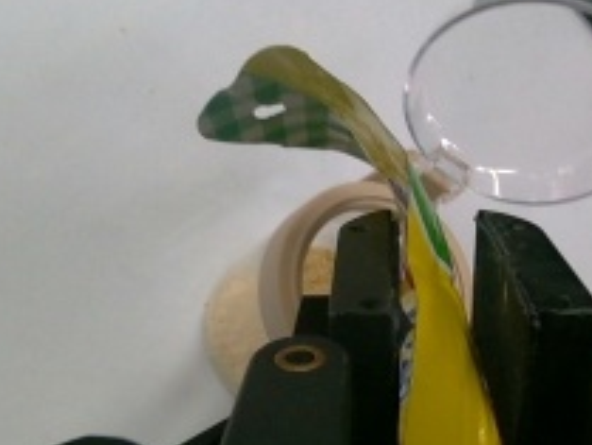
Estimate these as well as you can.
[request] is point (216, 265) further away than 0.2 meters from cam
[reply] yes
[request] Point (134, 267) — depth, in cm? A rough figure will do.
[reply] approximately 28 centimeters
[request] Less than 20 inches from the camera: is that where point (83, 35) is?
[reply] yes
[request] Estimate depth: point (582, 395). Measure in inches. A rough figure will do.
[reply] approximately 3 inches
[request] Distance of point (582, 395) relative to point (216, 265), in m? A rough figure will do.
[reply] approximately 0.23 meters
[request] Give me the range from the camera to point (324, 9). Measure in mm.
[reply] approximately 360 millimeters
